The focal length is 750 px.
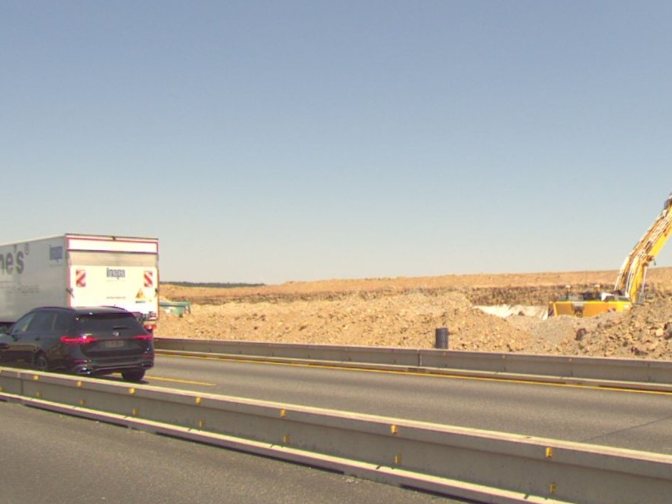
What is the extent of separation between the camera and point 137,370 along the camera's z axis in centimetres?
1318

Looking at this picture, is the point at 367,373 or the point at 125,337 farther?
the point at 367,373

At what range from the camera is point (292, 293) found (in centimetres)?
6829

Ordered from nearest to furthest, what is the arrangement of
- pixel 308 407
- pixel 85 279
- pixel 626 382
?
pixel 308 407 < pixel 626 382 < pixel 85 279

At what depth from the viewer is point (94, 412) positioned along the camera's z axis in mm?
10288

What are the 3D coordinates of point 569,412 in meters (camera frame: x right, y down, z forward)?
(3.08, 2.07, 9.59)

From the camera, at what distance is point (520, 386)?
42.4 feet

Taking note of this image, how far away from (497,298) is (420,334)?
27.5m

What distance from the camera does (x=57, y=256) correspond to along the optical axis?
71.7 feet

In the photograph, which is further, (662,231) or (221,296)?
(221,296)

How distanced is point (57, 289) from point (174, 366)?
30.8ft

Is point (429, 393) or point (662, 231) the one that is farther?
point (662, 231)

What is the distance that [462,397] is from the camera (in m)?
11.6

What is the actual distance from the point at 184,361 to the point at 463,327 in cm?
1099

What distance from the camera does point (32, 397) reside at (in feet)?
39.3

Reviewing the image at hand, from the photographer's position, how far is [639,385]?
1161cm

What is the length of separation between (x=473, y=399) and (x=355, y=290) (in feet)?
166

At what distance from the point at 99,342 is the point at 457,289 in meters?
41.7

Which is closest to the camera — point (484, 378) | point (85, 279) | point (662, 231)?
point (484, 378)

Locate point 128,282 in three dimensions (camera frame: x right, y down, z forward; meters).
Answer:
(-5.45, 0.82, 21.35)

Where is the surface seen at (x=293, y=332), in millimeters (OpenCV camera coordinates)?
(-1511, 2979, 28939)

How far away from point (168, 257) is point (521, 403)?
1378cm

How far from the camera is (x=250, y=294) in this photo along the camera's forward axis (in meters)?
73.7
